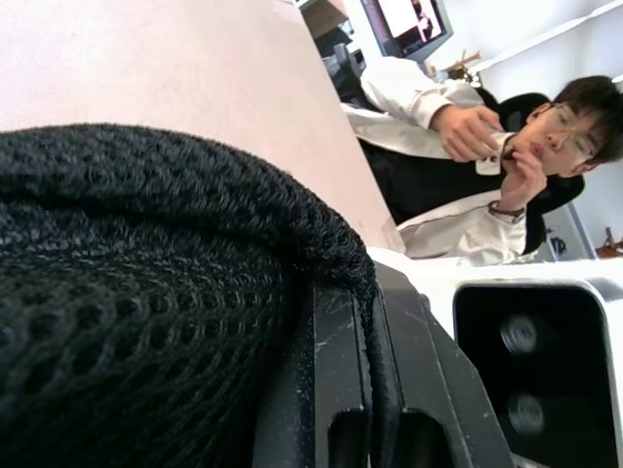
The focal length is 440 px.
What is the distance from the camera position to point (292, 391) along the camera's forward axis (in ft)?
0.20

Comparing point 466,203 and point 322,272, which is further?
point 466,203

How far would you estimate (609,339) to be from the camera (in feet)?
0.31

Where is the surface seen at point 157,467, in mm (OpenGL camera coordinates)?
(-22, -33, -59)

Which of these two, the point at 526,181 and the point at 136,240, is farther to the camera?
the point at 526,181

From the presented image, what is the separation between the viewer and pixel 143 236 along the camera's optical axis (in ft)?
0.20

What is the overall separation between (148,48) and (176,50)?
0.03 m

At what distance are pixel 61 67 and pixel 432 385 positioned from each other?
227 millimetres

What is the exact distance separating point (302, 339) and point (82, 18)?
0.806 ft

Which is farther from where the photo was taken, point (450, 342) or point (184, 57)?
point (184, 57)

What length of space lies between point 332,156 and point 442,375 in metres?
0.46

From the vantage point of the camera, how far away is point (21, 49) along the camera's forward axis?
0.19 metres

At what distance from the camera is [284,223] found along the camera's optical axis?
0.07 metres

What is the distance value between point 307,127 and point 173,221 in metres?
0.42

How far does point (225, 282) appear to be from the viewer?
6.5 cm

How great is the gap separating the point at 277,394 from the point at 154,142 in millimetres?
40

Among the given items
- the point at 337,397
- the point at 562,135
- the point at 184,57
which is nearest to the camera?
the point at 337,397

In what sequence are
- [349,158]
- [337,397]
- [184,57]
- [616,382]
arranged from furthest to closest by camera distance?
1. [349,158]
2. [184,57]
3. [616,382]
4. [337,397]

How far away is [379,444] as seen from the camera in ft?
0.20

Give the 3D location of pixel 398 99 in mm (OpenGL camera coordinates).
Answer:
(188, 293, -963)

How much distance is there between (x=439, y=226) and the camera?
102.5cm

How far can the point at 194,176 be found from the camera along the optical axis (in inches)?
2.46

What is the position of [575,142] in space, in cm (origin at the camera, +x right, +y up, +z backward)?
(52.8, 18.2, -87.8)
